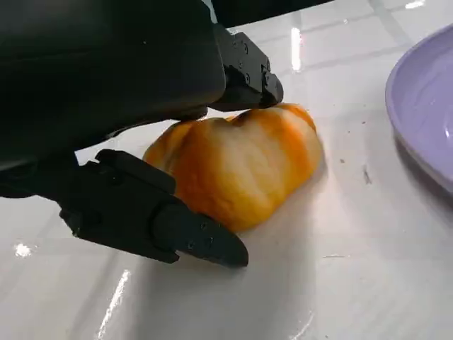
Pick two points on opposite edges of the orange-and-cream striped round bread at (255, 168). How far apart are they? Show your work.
True size ≈ 5.6 cm
Edge pixels: (208, 119), (284, 198)
Size in the image = √((284 - 208)² + (198 - 119)²) = 110 px
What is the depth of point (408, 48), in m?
0.230
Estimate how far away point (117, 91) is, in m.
0.063
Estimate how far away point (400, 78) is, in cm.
16.1
